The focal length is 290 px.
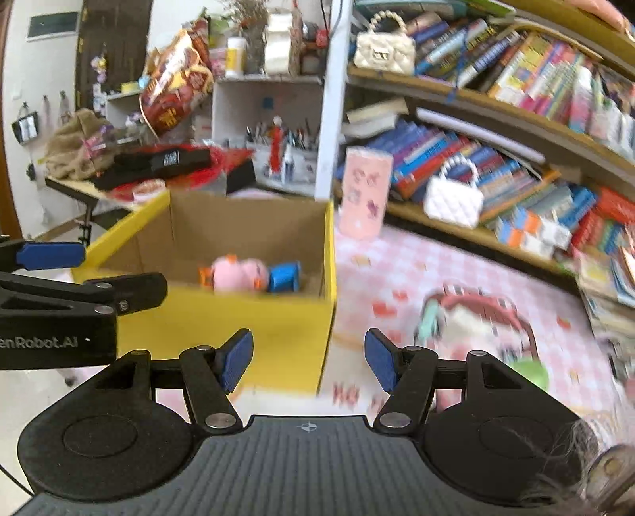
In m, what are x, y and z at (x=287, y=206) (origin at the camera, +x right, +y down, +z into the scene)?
(-0.025, -0.075, 0.385)

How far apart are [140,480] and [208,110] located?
1.021m

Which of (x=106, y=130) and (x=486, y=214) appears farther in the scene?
(x=106, y=130)

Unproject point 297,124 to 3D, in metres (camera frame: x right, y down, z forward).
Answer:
(-0.033, -0.468, 0.922)

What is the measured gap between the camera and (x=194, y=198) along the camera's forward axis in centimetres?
38.6

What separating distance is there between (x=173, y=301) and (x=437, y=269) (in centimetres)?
44.0

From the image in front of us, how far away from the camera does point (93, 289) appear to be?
0.101 m

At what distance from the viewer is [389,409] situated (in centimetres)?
6.1

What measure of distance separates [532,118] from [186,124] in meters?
1.039

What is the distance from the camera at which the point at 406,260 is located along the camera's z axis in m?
0.512

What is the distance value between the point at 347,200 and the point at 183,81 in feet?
2.020

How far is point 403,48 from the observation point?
0.453 meters

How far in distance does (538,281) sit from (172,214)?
0.710 meters

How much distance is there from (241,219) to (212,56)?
2.315ft

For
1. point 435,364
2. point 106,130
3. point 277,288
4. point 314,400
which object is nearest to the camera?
point 435,364

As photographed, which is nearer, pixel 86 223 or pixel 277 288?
pixel 277 288

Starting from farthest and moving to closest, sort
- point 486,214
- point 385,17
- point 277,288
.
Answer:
1. point 486,214
2. point 385,17
3. point 277,288

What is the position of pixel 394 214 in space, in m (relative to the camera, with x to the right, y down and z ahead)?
(0.218, -0.122, 0.713)

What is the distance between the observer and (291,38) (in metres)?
0.500

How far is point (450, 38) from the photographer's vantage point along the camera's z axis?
1.424 feet

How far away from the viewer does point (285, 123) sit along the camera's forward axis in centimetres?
94.0

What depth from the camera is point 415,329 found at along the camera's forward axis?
1.148ft

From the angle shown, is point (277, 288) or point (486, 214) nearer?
point (277, 288)
